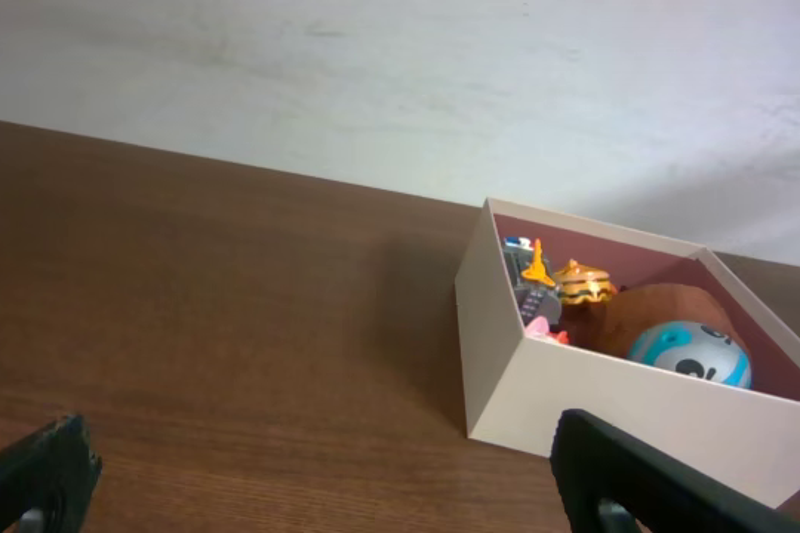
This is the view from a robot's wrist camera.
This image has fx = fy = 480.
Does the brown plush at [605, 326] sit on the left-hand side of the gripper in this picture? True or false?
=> false
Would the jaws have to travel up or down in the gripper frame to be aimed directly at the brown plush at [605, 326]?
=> down
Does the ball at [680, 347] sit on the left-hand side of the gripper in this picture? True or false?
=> false
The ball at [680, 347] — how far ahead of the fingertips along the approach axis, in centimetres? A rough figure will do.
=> 16 centimetres
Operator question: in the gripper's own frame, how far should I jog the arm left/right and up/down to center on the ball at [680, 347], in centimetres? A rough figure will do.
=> right: 21 centimetres / down: 9 centimetres
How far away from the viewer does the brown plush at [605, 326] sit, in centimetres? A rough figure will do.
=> 36 centimetres
